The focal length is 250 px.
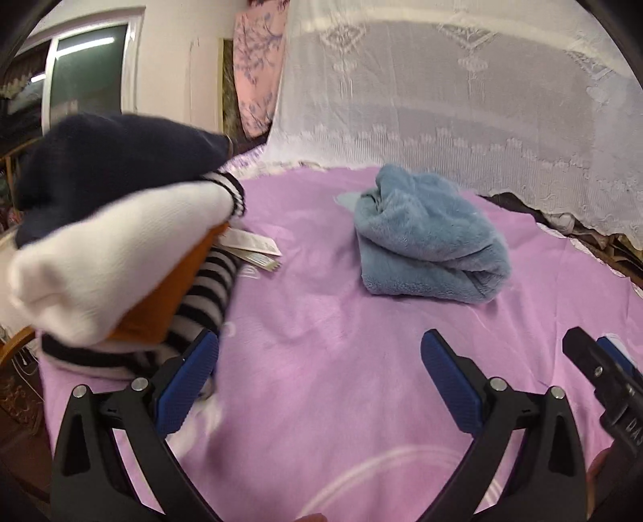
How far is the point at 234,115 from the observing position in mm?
1306

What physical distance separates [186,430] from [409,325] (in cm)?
20.1

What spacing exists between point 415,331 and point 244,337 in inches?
5.82

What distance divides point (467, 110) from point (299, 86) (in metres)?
0.62

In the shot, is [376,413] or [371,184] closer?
[376,413]

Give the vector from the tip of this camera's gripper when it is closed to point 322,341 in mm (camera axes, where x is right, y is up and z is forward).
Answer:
(3, -30, 68)

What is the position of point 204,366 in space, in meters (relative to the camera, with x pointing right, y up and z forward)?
(-0.050, -0.045, 0.093)

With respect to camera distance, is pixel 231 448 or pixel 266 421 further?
pixel 266 421

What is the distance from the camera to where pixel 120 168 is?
0.313 ft

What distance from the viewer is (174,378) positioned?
7.0cm

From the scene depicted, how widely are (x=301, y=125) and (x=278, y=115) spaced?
0.407 feet

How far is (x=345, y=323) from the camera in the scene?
0.710 ft

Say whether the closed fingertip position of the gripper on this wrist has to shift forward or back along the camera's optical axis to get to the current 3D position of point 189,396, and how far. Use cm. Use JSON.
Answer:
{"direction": "back", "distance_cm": 5.6}

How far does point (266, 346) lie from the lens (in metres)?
0.19

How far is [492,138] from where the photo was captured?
1.732ft

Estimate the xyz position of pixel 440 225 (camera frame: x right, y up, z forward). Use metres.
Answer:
(0.117, 0.037, 0.216)

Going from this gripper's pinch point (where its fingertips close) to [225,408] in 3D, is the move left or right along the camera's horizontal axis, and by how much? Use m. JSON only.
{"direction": "left", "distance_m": 0.063}

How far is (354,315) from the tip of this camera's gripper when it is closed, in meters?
0.10

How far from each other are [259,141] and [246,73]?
462mm

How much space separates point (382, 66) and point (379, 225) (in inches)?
29.27

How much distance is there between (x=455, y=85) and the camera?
514mm

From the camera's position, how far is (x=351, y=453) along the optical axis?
0.381 feet

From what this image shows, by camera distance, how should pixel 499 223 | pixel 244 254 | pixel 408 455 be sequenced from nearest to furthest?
pixel 408 455 → pixel 244 254 → pixel 499 223

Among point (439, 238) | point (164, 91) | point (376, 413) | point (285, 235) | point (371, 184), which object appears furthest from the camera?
point (164, 91)

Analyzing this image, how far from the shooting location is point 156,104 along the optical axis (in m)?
0.97

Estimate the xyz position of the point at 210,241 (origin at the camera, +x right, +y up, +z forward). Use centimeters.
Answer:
(-11.6, 2.4, 24.6)

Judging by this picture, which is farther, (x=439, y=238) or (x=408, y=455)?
(x=439, y=238)
